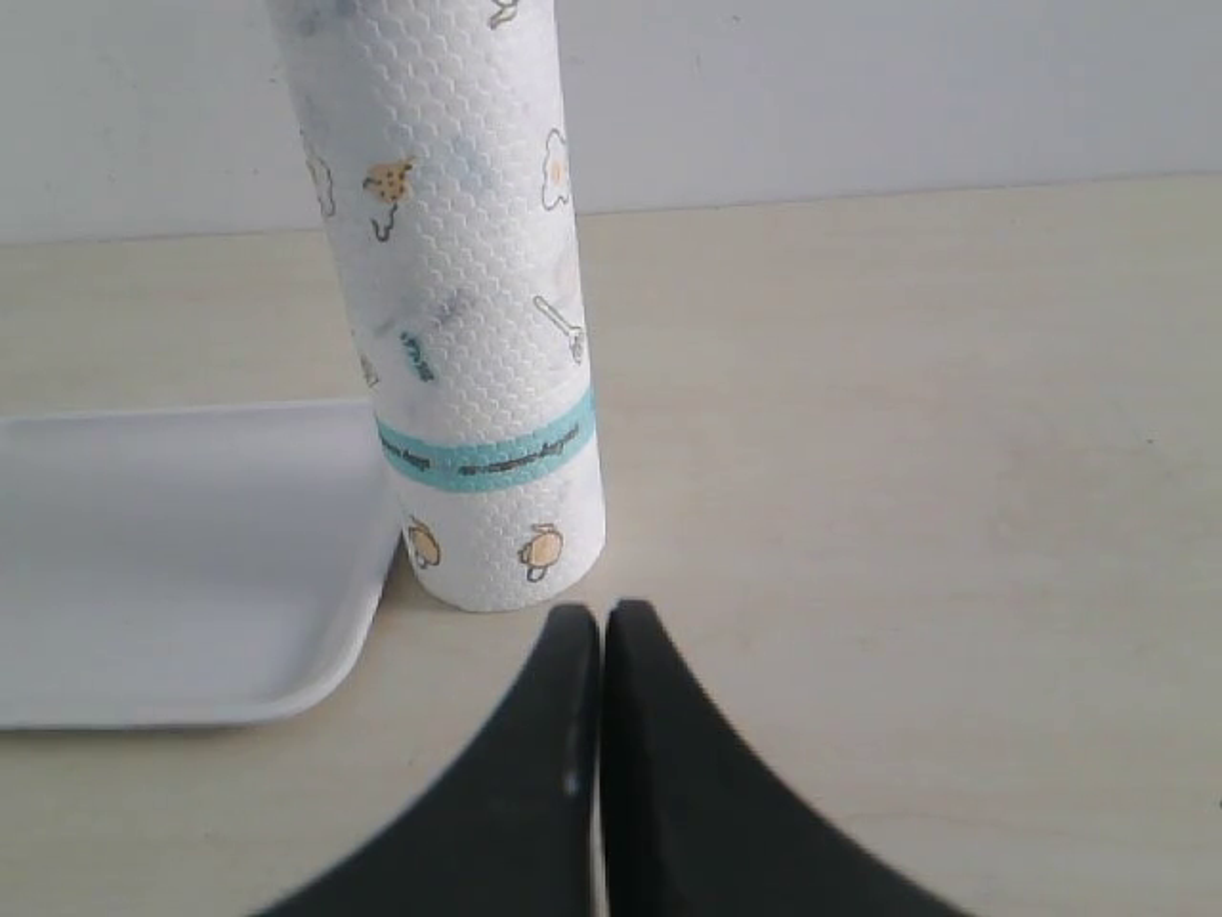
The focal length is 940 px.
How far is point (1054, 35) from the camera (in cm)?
59.0
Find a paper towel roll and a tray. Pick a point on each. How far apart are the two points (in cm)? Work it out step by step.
Paper towel roll: pixel (426, 100), depth ≈ 25.7 cm
Tray: pixel (197, 554), depth ≈ 40.6 cm
Difference in the image plane ≈ 19.2 cm
Depth difference = 40.6 - 25.7 = 14.9 cm
Distance = √(difference in the image plane² + depth difference²) = √(19.2² + 14.9²) = 24.3 cm
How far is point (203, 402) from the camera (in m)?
0.51
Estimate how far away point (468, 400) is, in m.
0.31
